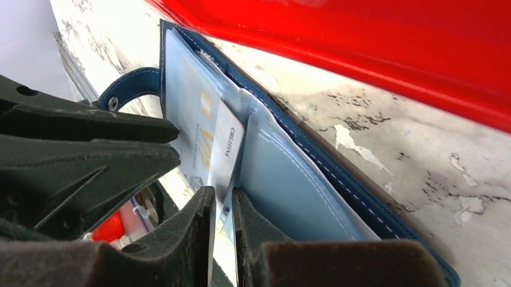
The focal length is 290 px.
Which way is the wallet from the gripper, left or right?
right
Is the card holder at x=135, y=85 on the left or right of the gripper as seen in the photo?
left
